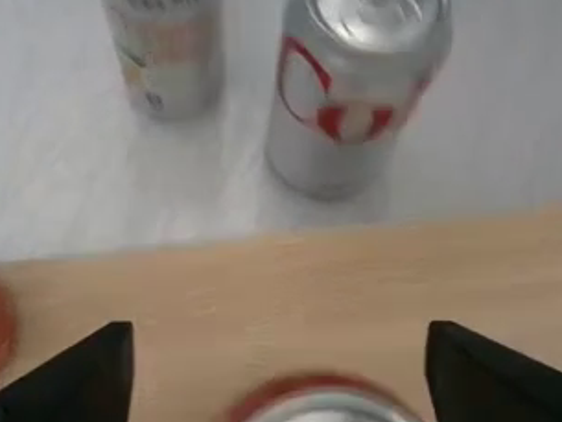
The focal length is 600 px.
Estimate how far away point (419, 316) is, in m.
0.255
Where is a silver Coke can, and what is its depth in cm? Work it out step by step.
Location: (369, 17)
Edge pixels: (282, 30), (416, 103)
Size in the image = sqrt((416 - 282)^2 + (103 - 30)^2) = 153 px
Real size: about 6.0 cm
Depth = focal length * real size / size in the image = 600 * 6.0 / 153 = 23.5 cm
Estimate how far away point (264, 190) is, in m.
0.327
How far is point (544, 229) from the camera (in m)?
0.268
